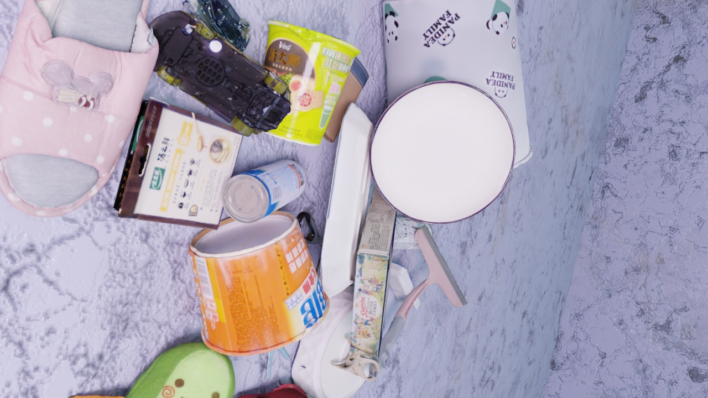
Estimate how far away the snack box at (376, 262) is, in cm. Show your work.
Opposite edges: (382, 195), (361, 355)
True span ≈ 23.6 cm
Span in pixels = √((382 - 361)² + (355 - 195)²) = 161 px
Focal length ≈ 510 px
Depth = focal length × true span / span in pixels = 510 × 23.6 / 161 = 74.8 cm
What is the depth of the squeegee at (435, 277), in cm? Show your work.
Opposite edges: (422, 227), (379, 368)
True span ≈ 26.5 cm
Span in pixels = √((422 - 379)² + (368 - 227)²) = 147 px
Depth = focal length × true span / span in pixels = 510 × 26.5 / 147 = 91.9 cm
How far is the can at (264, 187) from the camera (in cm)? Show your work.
Opposite edges: (223, 206), (306, 175)
True span ≈ 10.2 cm
Span in pixels = √((306 - 223)² + (206 - 175)²) = 89 px
Depth = focal length × true span / span in pixels = 510 × 10.2 / 89 = 58.4 cm
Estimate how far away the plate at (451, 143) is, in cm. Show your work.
Opposite edges: (370, 152), (515, 152)
True span ≈ 19.5 cm
Span in pixels = 515 - 370 = 145 px
Depth = focal length × true span / span in pixels = 510 × 19.5 / 145 = 68.6 cm
